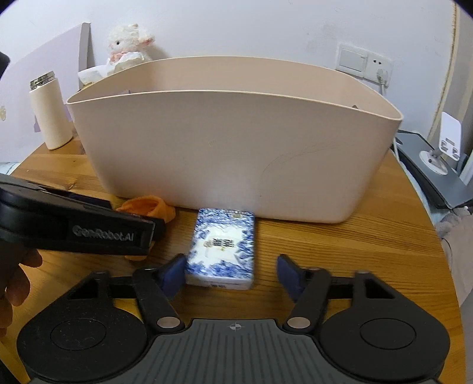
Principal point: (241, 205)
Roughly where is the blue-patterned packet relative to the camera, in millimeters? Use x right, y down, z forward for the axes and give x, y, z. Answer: (-10, 31, 139)
